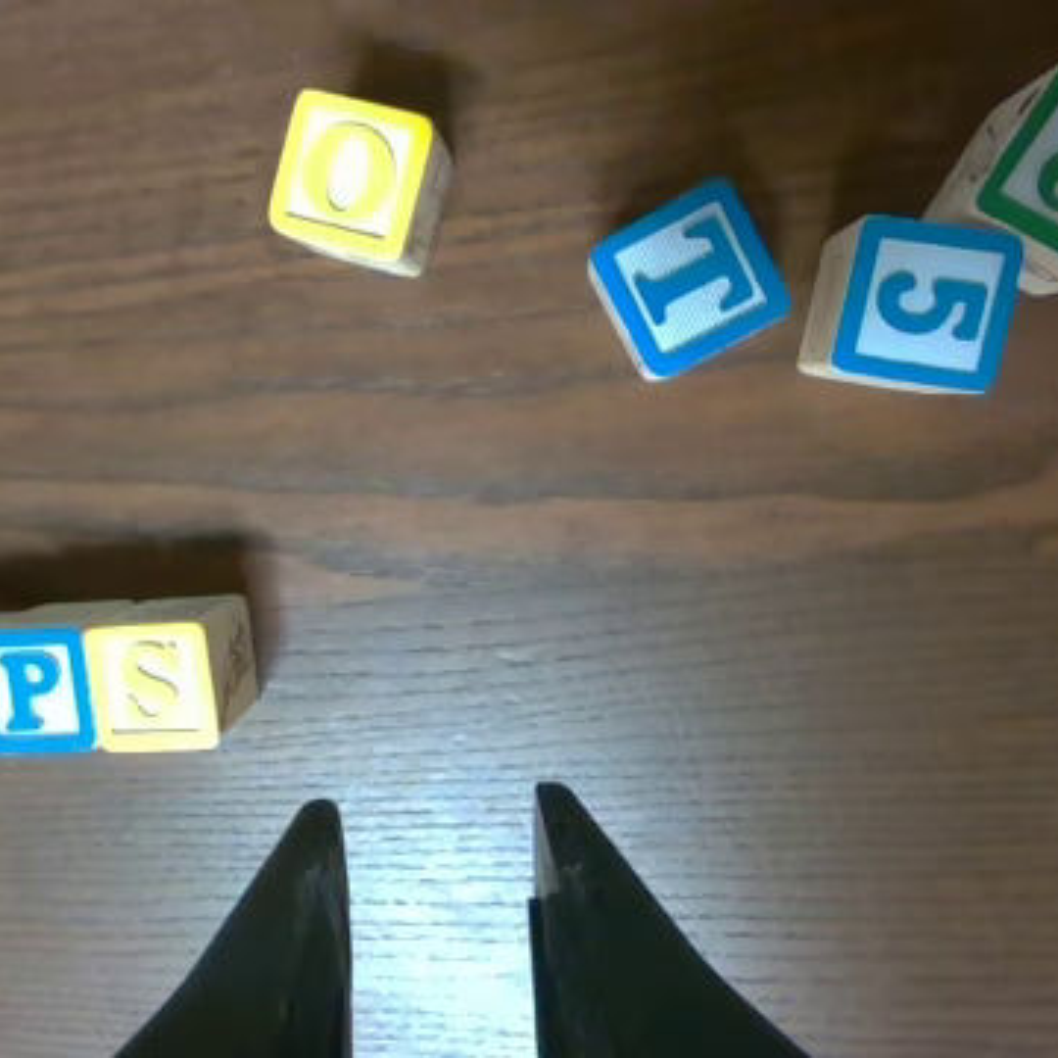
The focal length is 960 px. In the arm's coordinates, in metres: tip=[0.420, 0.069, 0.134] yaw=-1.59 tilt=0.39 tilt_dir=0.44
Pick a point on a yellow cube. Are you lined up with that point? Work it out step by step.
Yellow cube: pixel (365, 171)
Where the gripper would land: (514, 620)
Error right in the image ≈ -0.030 m
Error up in the image ≈ 0.098 m
Image right, in the arm's axes = (cos(yaw), sin(yaw)) = (cos(-1.59), sin(-1.59)) = (-0.019, -1.000)
Image up, in the arm's axes = (-sin(yaw), cos(yaw)) = (1.000, -0.019)
Move = error right * image right + error up * image up = -0.030 * (-0.019, -1.000) + 0.098 * (1.000, -0.019) = (0.099, 0.028) m
Target = tip + move = (0.420, 0.069) + (0.099, 0.028) = (0.519, 0.097) m
Length of the move = sqrt(0.099^2 + 0.028^2) = 0.103 m
Lined up (within 0.02 m)? 0.103 >= 0.02, so no
